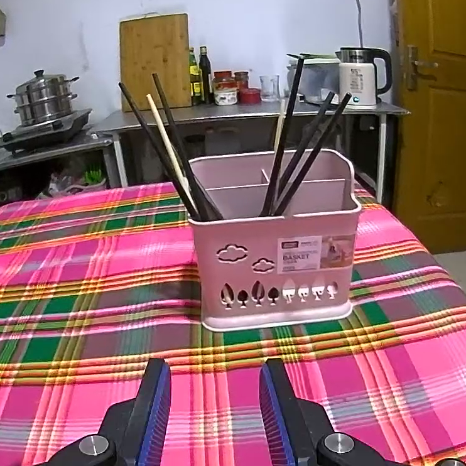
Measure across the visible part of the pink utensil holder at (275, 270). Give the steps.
Physical span ≈ 13.9 cm
Opposite edges: (194, 245), (355, 232)
Span in pixels = √((355 − 194)² + (245 − 232)²) = 162 px
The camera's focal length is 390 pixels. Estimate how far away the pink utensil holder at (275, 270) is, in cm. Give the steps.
Depth = focal length × physical span ÷ span in pixels = 390 × 13.9 ÷ 162 = 33.5 cm
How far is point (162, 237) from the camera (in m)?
0.54
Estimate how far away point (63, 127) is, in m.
1.29
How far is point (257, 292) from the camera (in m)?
0.35
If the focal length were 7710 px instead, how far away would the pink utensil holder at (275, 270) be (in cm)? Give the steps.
Depth = focal length × physical span ÷ span in pixels = 7710 × 13.9 ÷ 162 = 661.5 cm
